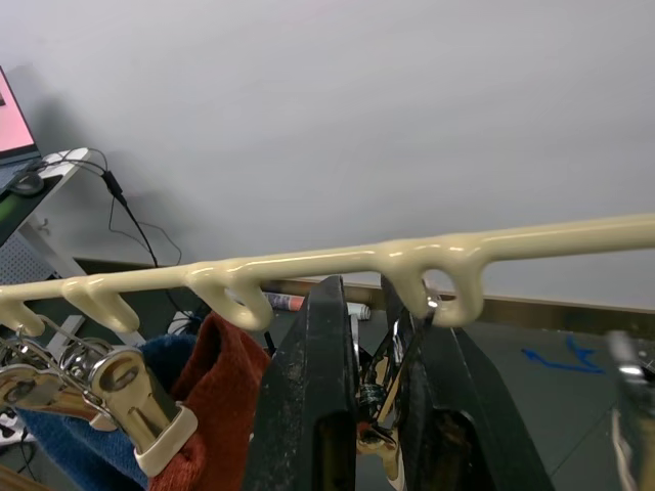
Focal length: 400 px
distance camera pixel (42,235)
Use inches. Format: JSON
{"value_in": 35.2}

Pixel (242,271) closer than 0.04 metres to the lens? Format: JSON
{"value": false}

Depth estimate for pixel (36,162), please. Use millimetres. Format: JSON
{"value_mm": 937}

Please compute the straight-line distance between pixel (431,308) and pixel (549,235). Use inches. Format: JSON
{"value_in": 0.9}

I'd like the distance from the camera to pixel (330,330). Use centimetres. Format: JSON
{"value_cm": 7.2}

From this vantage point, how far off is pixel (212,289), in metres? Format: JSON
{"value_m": 0.078}

